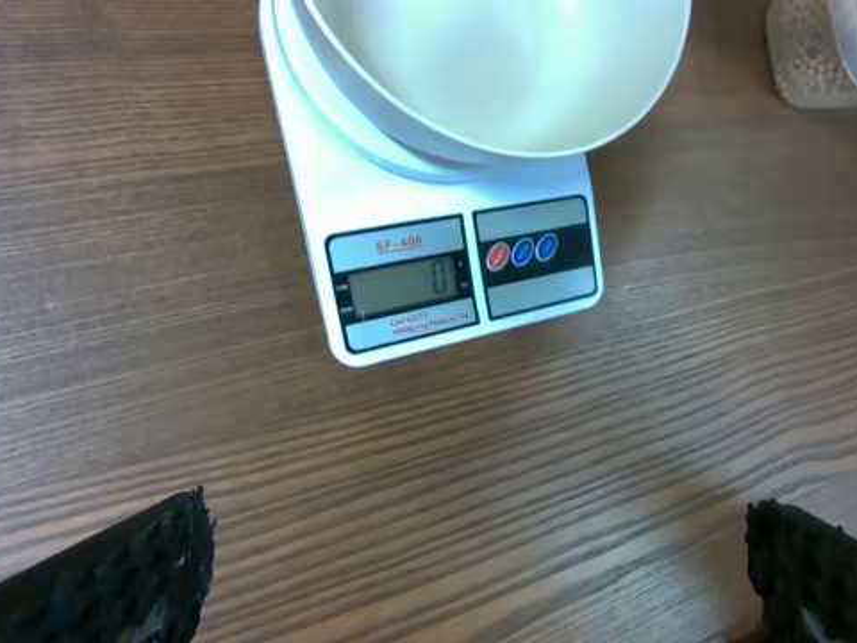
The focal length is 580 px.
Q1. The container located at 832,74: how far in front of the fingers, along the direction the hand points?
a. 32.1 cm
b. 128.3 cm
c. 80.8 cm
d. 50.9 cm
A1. a

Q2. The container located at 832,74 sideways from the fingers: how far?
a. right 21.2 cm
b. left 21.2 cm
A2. a

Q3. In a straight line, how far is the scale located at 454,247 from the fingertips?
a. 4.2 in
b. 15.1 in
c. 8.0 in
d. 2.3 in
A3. c

